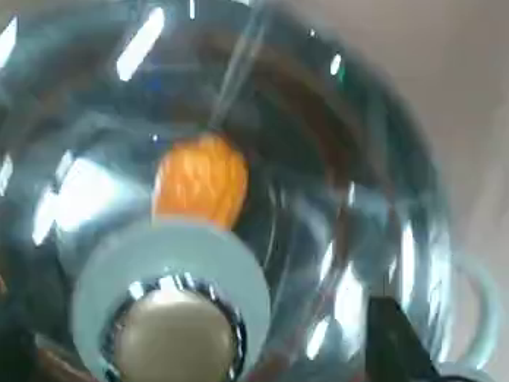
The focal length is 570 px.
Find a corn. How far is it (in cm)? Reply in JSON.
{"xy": [196, 177], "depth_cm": 27.5}
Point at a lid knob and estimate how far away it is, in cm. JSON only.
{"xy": [171, 344], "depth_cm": 17.0}
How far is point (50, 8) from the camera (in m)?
0.223
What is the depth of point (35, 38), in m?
0.227
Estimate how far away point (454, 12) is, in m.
0.376
